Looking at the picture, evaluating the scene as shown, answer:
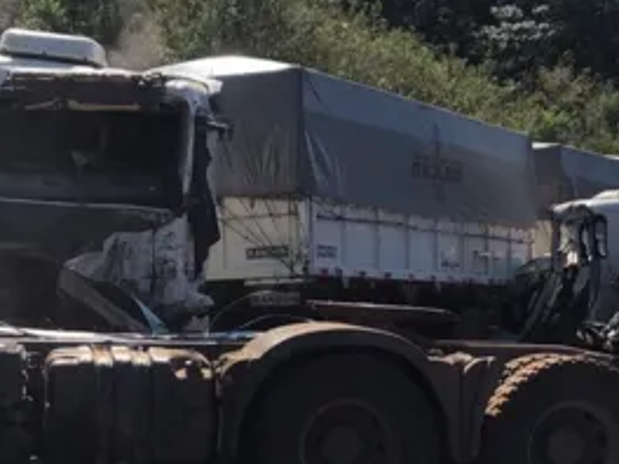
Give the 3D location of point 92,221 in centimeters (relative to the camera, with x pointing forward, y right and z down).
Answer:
(961, -143, -7)

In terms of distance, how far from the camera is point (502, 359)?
8622 millimetres

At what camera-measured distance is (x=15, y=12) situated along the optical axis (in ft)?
80.5

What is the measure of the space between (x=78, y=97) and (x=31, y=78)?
0.34 metres

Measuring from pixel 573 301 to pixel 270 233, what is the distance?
3229mm

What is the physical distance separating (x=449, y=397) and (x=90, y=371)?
2.03 meters

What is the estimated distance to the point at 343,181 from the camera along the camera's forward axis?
16.4m

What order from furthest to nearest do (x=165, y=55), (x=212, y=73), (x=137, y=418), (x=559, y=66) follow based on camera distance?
(x=559, y=66), (x=165, y=55), (x=212, y=73), (x=137, y=418)

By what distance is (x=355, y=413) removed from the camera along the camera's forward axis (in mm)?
8214

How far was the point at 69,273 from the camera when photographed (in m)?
9.39

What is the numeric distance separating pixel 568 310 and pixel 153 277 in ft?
22.6

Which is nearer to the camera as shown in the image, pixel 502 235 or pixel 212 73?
pixel 212 73

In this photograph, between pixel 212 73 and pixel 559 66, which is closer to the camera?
pixel 212 73

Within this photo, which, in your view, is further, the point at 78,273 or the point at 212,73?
the point at 212,73

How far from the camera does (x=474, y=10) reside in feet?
166

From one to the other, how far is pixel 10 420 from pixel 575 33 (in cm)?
4447

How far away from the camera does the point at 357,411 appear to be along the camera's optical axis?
822cm

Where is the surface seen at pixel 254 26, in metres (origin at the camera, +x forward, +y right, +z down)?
(28.82, -1.09, -4.01)

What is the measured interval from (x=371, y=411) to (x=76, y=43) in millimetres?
4079

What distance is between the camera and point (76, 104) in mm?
9820

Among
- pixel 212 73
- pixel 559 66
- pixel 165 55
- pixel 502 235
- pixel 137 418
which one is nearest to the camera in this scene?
pixel 137 418

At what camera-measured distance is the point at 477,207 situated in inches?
783

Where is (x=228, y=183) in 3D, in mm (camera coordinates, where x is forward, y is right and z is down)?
(15660, -867, -513)
